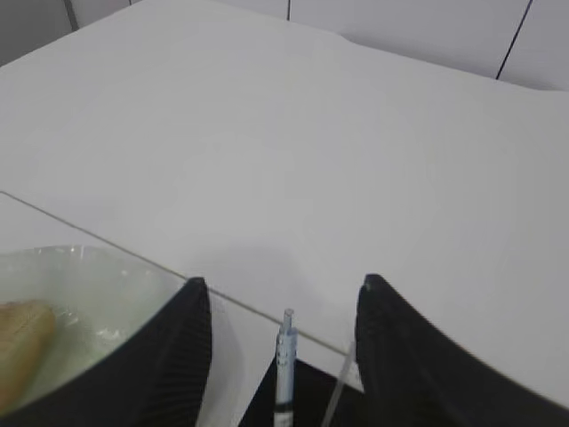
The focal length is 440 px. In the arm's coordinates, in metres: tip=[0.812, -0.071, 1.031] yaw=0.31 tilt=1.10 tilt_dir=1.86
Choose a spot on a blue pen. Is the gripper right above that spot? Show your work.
Blue pen: pixel (284, 365)
Going straight down, the gripper lands at: (270, 418)
Error right in the picture ≈ 0.007 m
Error up in the picture ≈ 0.023 m
Picture right, in the arm's axes = (cos(yaw), sin(yaw)) = (cos(0.31), sin(0.31)) = (0.952, 0.305)
Picture up, in the arm's axes = (-sin(yaw), cos(yaw)) = (-0.305, 0.952)
Move = error right × picture right + error up × picture up = 0.007 × (0.952, 0.305) + 0.023 × (-0.305, 0.952) = (0.000, 0.024) m
New position = tip + move = (0.812, -0.071) + (0.000, 0.024) = (0.812, -0.047) m
Length of the move = √(0.000² + 0.024²) = 0.024 m
Lined up (within 0.02 m)? 0.024 ≥ 0.02, so no
